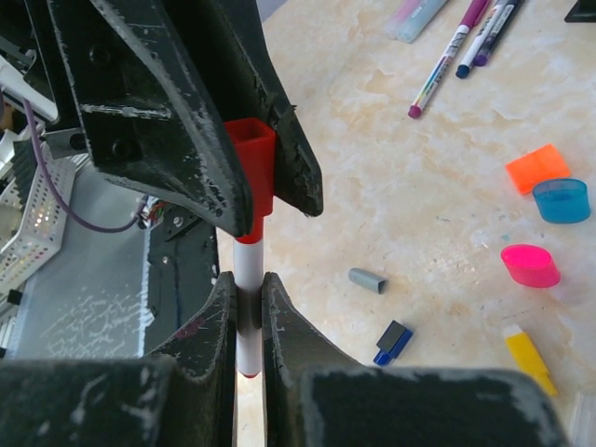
the spot at pixel column 30, row 173 depth value:
80.2 cm.
camera range to the spot at pixel column 143, row 253:
54.8 cm.
depth to the spot at pixel column 63, row 245:
73.9 cm.
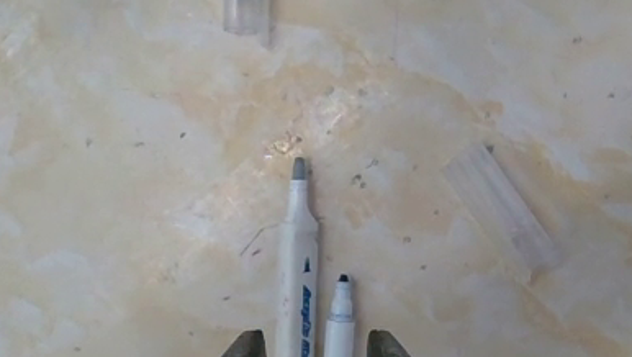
the spot at pixel column 469, row 338 depth value:
22.0 cm.
camera range to the spot at pixel column 518, row 135:
21.7 cm.
depth to the spot at pixel column 197, row 354:
23.8 cm.
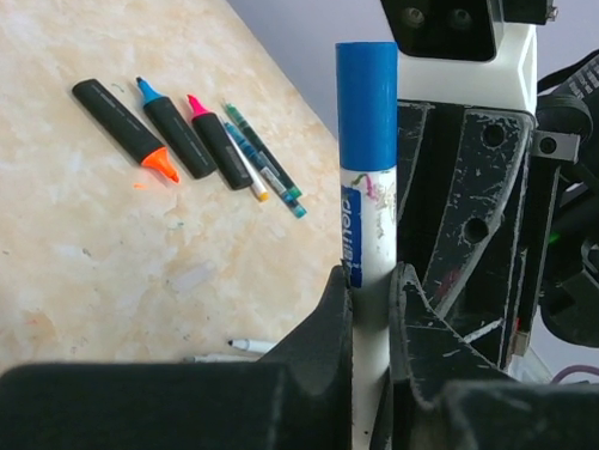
the spot at pixel column 48, row 238 depth value:
33.8 cm.
camera range to the spot at pixel column 110, row 1:
50.1 cm.
depth to the spot at pixel column 207, row 353:
36.6 cm.
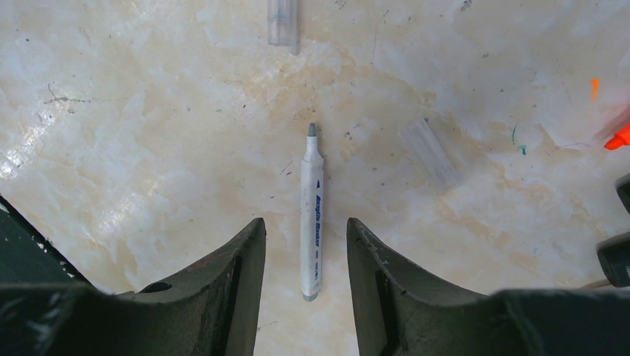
the spot at pixel column 599, row 165 depth value:
16.4 cm.
camera range to the spot at pixel column 479, row 222:
18.3 cm.
depth to the spot at pixel column 290, row 320:
22.5 cm.
